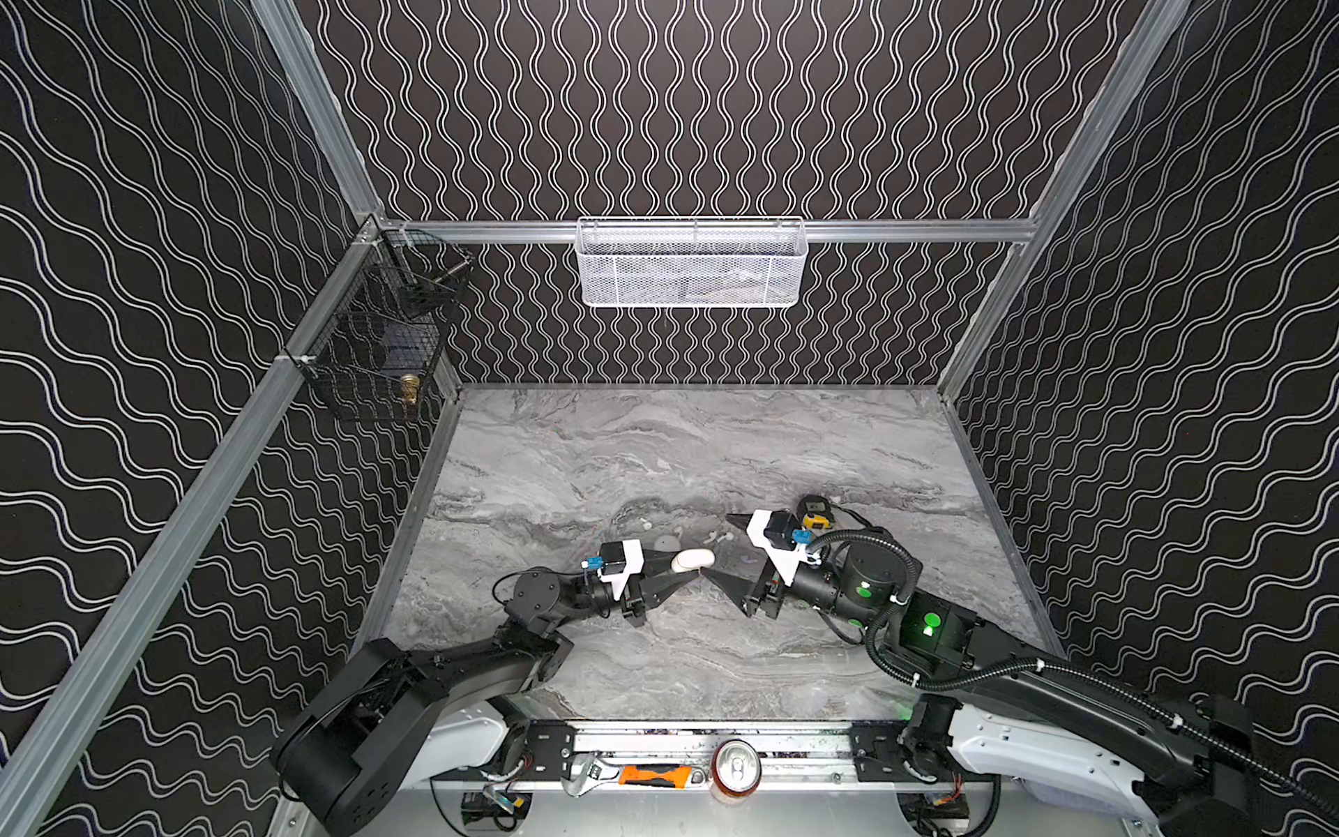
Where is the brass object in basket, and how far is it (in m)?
(408, 381), 0.839 m
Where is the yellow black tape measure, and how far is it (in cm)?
(816, 512), 99.7 cm
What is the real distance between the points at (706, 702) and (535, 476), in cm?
54.0
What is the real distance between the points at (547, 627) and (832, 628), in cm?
34.2
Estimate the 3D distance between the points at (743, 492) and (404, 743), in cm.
73.2
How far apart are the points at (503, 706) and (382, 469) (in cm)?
53.5
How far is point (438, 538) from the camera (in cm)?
98.3
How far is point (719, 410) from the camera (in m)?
1.198
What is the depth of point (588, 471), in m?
1.085
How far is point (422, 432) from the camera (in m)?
1.145
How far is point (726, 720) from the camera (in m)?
0.792
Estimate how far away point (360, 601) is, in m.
0.925
